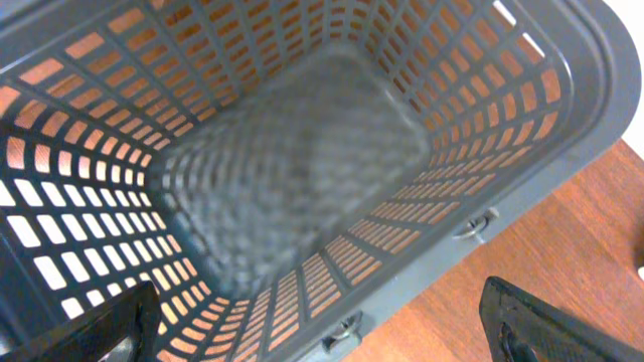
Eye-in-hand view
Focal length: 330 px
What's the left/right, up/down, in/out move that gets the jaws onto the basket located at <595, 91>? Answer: right by 18.6 cm / up by 3.1 cm / forward by 15.5 cm
